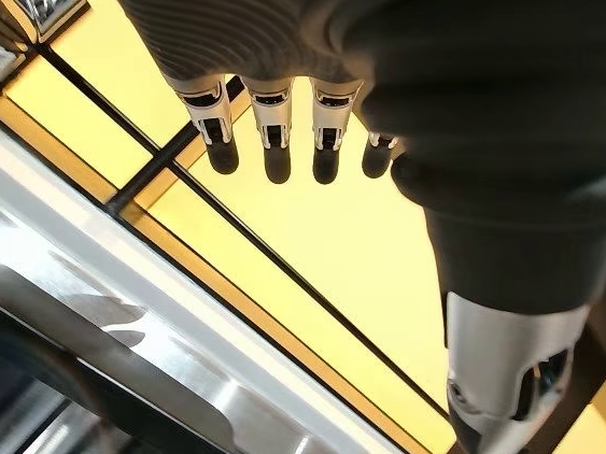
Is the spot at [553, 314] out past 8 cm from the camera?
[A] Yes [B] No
[B]
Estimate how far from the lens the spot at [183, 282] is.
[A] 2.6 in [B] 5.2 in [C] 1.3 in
[B]
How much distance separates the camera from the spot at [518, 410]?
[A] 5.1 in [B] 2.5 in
[B]
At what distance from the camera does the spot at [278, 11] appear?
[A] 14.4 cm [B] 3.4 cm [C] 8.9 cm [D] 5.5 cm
[D]
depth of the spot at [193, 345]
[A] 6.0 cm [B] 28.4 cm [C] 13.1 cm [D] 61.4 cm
[C]
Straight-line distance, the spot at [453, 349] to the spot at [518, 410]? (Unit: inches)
0.6 in
